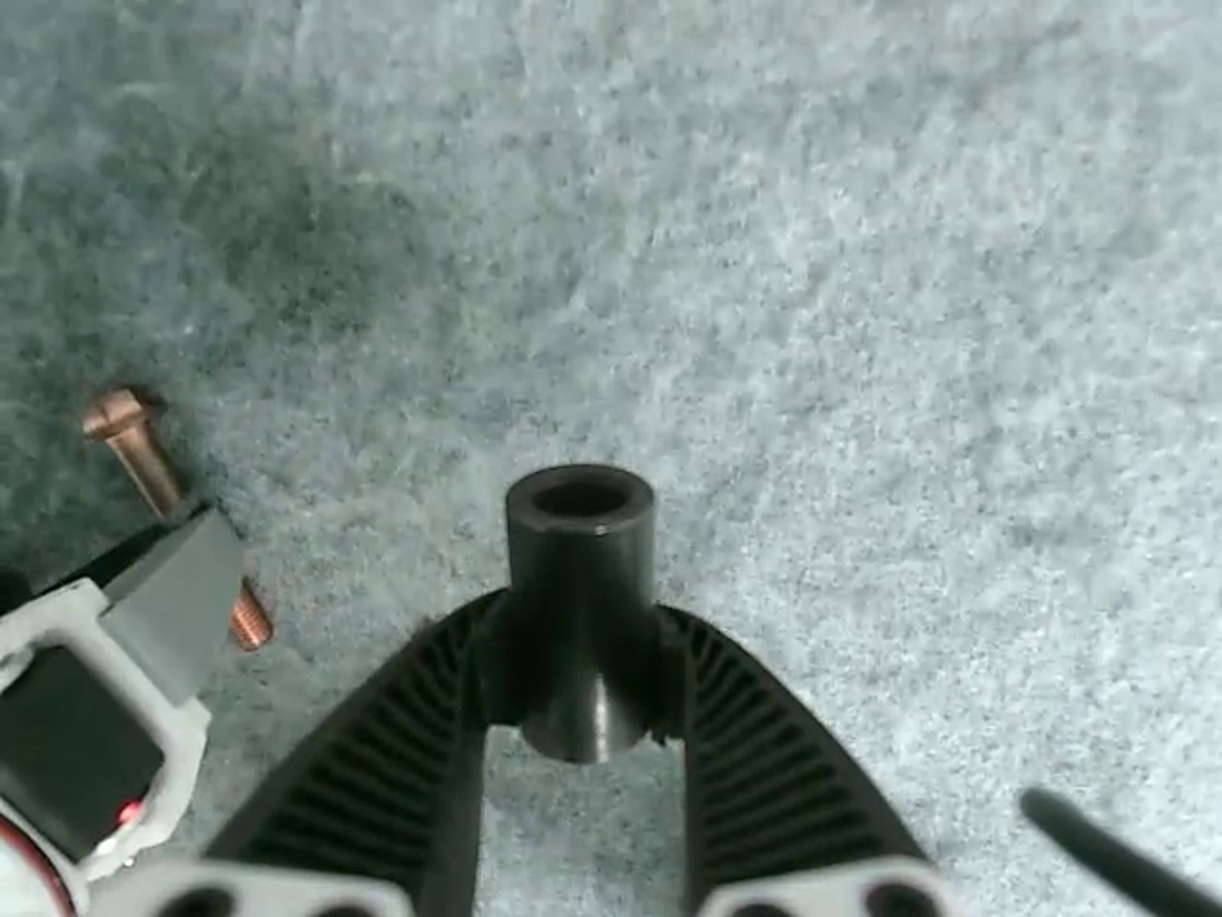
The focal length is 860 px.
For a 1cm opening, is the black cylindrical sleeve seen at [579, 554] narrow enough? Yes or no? no
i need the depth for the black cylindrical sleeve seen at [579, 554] 10.4cm
